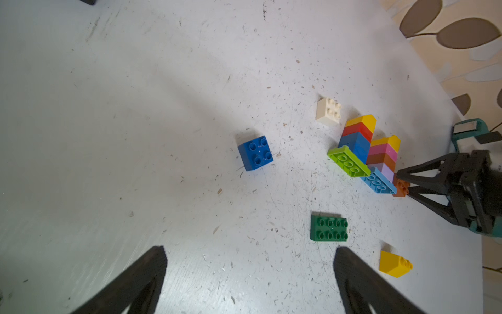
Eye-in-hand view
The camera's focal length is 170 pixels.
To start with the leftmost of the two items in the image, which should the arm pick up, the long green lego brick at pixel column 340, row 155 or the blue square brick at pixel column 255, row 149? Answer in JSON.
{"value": "the blue square brick"}

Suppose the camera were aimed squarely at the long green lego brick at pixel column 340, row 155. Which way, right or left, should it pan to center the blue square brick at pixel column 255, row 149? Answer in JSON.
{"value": "left"}

